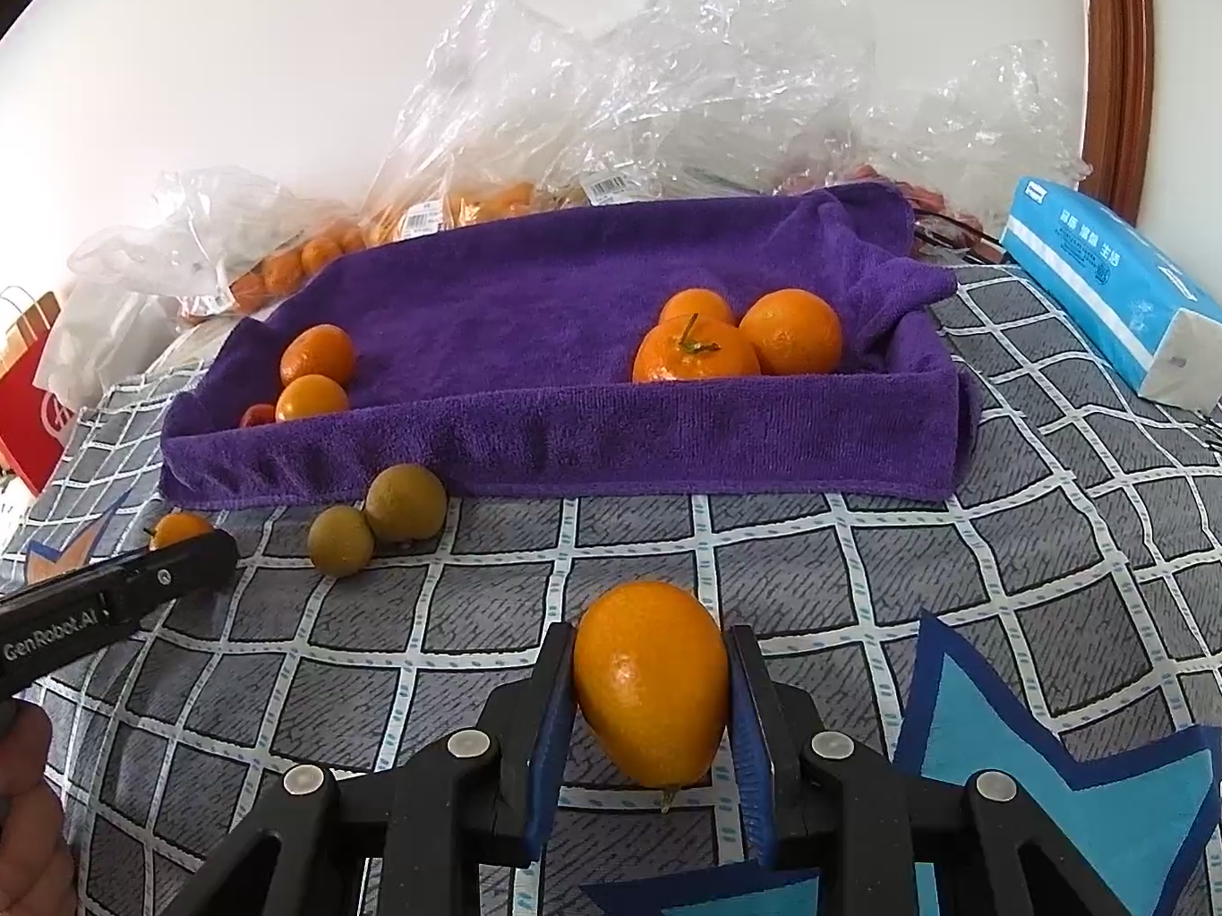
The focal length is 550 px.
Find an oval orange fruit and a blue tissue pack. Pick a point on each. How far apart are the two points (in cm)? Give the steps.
Oval orange fruit: pixel (652, 664), depth ≈ 9.3 cm
Blue tissue pack: pixel (1045, 235), depth ≈ 23.1 cm
Offset in the image plane ≈ 29.1 cm
Depth offset = 23.1 - 9.3 = 13.8 cm
Distance = √(offset in the image plane² + depth offset²) = √(29.1² + 13.8²) = 32.2 cm
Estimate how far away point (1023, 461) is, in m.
0.16
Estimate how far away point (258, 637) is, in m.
0.15
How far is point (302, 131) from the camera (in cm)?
38.1
